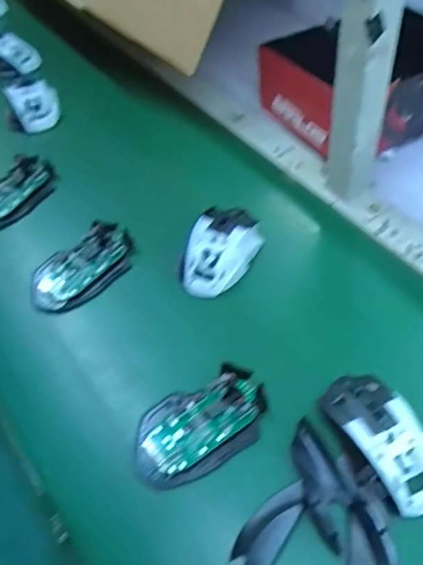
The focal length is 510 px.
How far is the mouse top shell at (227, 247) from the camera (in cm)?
53.7
